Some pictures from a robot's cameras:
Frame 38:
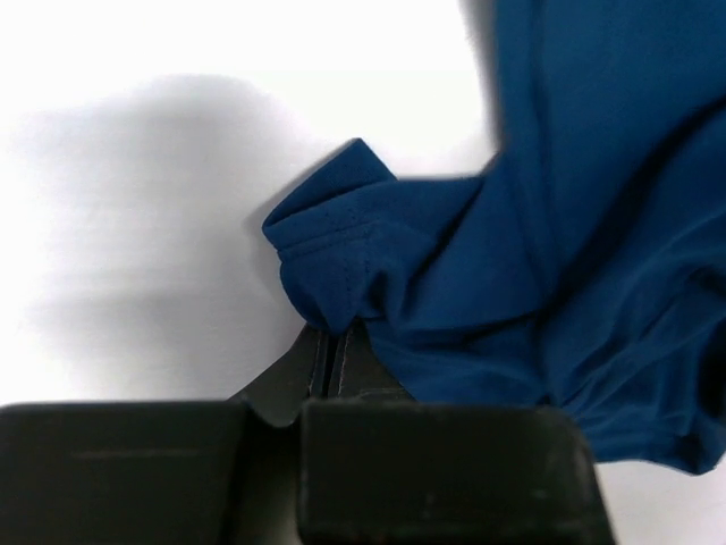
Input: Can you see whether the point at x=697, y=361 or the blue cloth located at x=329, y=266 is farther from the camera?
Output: the point at x=697, y=361
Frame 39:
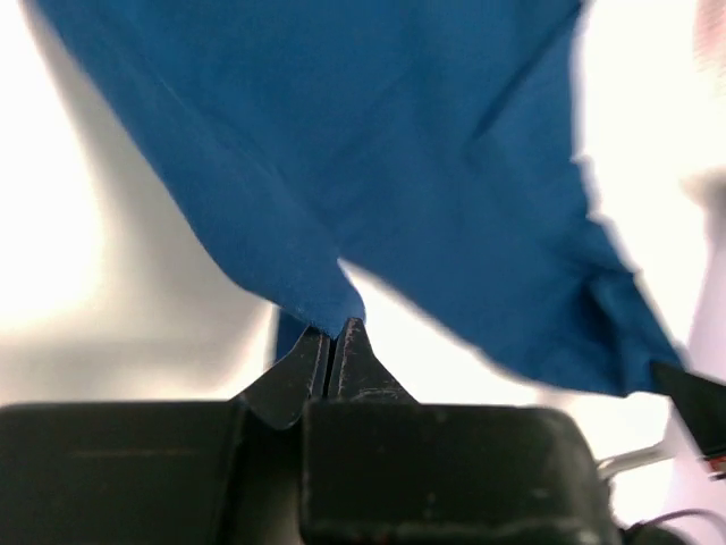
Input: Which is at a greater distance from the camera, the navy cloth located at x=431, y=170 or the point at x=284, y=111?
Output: the navy cloth located at x=431, y=170
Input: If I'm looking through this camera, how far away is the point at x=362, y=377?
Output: about 0.092 m
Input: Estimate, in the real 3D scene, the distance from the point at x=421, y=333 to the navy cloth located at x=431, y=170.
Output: about 0.136 m
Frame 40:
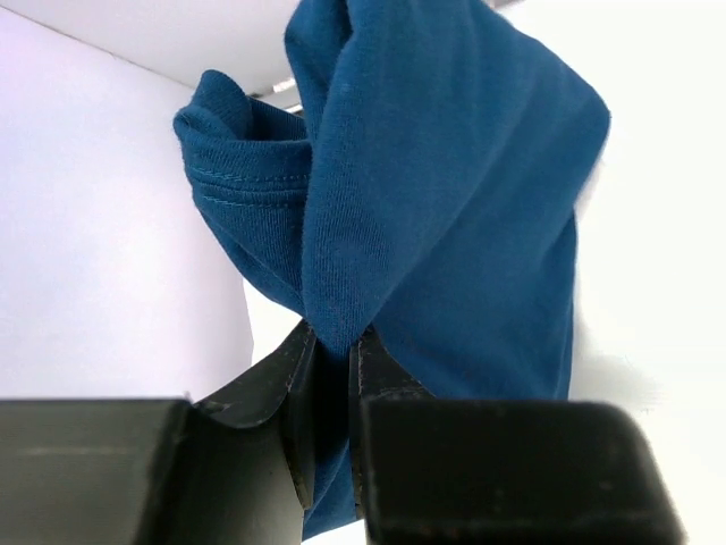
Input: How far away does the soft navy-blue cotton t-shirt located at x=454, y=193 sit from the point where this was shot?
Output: about 0.144 m
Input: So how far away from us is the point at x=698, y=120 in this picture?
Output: about 0.256 m
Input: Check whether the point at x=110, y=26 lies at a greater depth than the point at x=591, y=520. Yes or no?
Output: yes
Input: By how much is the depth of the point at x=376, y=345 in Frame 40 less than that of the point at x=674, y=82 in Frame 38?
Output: 0.024 m
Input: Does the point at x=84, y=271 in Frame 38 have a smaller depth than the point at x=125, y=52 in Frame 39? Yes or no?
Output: yes
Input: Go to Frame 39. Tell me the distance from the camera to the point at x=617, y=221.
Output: about 0.535 m
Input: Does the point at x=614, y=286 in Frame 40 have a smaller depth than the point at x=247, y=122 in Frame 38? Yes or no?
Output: no
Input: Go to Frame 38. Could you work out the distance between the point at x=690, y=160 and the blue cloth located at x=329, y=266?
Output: about 0.122 m
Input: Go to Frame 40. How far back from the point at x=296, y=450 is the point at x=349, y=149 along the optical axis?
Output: about 0.043 m
